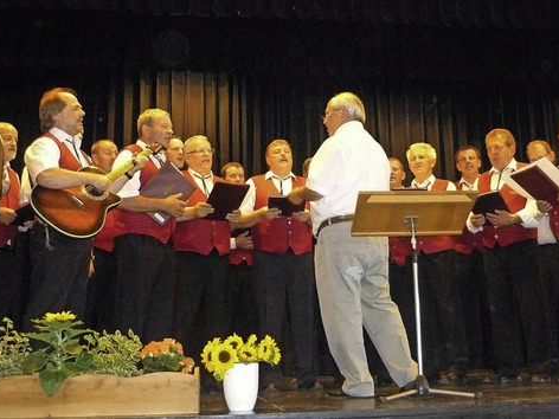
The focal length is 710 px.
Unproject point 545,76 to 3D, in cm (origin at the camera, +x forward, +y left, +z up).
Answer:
(809, -308, 154)

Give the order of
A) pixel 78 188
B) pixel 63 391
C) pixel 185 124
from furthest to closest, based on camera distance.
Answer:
pixel 185 124
pixel 78 188
pixel 63 391

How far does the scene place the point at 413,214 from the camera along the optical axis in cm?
361

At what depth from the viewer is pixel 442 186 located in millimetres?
5459

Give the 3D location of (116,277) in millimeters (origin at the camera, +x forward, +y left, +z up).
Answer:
(4776, 1088, -455)

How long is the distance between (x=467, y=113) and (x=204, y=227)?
187 inches

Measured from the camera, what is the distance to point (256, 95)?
26.6 ft

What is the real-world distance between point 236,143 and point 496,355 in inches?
155

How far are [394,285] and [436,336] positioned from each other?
49 cm

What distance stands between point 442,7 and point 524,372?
3805 millimetres

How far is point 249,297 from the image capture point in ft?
18.8

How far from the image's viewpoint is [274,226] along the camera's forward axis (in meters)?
5.00

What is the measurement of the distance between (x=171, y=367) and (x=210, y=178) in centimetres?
227

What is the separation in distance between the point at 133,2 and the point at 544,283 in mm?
4431

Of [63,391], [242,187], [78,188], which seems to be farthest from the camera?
[242,187]

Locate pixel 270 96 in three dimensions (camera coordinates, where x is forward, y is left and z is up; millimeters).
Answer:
(8165, 101, 1303)

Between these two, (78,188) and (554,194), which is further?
(554,194)

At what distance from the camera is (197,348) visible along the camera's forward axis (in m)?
5.45

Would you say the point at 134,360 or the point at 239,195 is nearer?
the point at 134,360

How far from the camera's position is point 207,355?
342 cm

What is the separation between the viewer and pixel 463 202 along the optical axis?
3588 mm

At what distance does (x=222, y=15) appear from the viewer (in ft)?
22.8

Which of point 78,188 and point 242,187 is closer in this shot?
point 78,188
